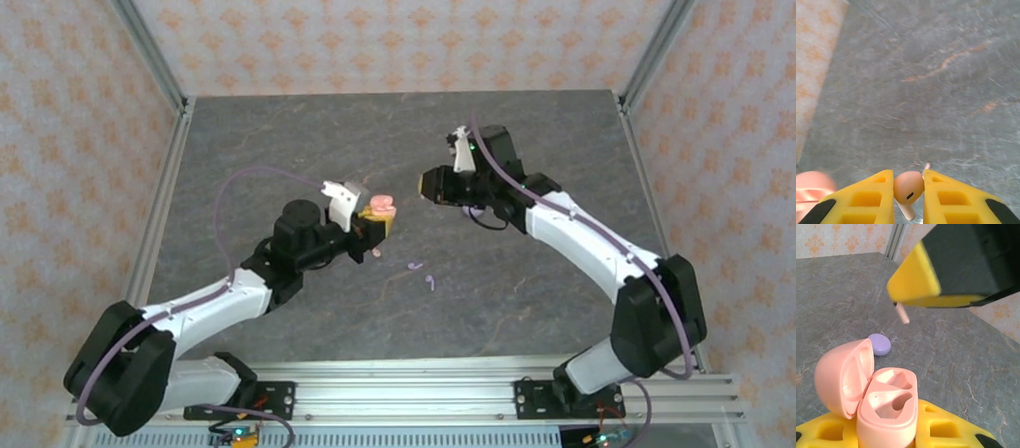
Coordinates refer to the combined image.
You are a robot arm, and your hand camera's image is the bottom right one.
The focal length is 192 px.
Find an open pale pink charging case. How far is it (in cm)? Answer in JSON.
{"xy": [887, 404], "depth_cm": 7.3}
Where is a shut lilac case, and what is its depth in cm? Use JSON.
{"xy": [878, 344], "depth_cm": 35.9}
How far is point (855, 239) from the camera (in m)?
0.649
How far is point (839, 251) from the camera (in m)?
0.631
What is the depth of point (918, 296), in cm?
12.5
